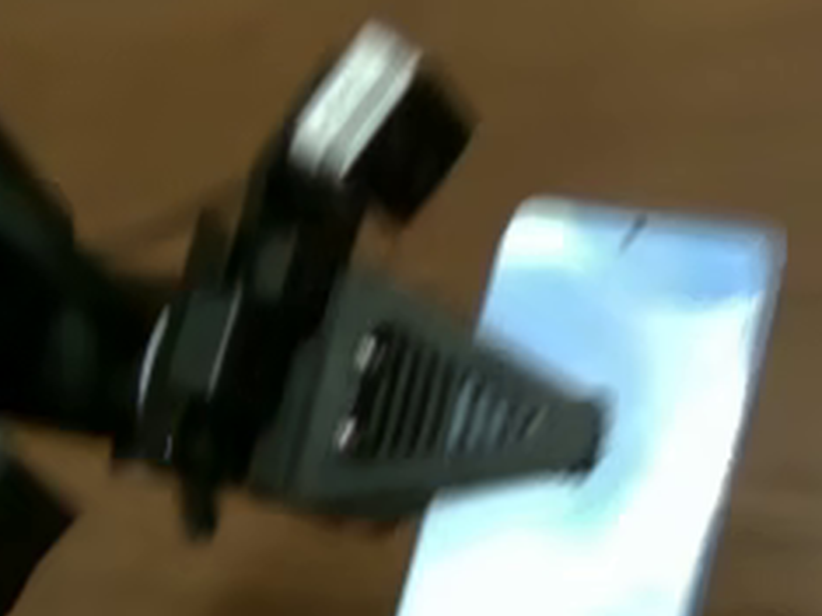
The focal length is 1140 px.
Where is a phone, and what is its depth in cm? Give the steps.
Position in the image: (550, 603)
Opposite edges: (447, 497), (709, 558)
Apparent size = √((709 - 447)² + (558 - 497)²) = 269 px
Physical size ≈ 6.8 cm
Depth = focal length × physical size / apparent size = 1140 × 6.8 / 269 = 28.8 cm
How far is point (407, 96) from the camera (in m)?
0.315
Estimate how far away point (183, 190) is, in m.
0.725
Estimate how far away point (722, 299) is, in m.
0.286
